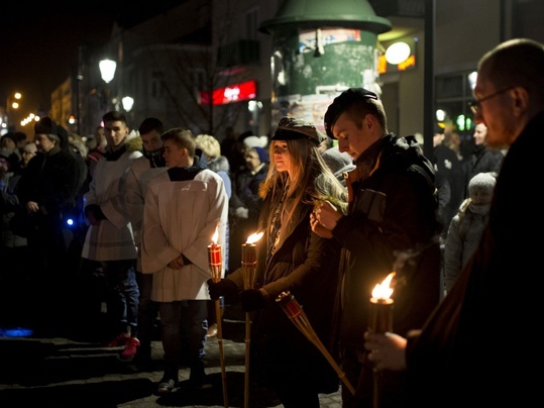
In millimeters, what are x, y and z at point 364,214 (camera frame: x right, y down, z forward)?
(422, 48, 3095)

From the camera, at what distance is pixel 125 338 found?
24.6 ft

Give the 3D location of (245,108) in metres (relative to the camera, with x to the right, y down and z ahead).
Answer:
(-1.27, -4.61, 32.90)

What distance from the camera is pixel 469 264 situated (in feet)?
6.95

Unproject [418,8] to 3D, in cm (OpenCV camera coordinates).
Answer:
(400, -534, 1849)

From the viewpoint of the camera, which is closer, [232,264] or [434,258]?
[434,258]

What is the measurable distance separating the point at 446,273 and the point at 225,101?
28.2 meters

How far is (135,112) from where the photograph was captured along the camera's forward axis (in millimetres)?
55326

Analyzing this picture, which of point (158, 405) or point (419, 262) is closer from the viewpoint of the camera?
point (419, 262)

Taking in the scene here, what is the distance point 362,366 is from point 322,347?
0.21 m

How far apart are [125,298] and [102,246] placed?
28.5 inches

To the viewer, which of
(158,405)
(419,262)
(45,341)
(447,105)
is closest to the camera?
(419,262)

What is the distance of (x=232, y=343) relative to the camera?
295 inches

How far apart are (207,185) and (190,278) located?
81 centimetres

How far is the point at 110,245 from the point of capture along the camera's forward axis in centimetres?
721

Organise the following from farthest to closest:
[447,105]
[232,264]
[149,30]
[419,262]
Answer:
[149,30]
[447,105]
[232,264]
[419,262]

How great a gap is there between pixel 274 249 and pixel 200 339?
7.34 feet

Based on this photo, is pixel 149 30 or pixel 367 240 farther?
pixel 149 30

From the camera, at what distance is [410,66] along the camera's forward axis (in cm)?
1966

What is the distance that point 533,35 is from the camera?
50.3 ft

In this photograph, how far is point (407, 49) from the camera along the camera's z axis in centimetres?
1247

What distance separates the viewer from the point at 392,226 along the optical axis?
306cm

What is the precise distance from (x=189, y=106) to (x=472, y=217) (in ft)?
134
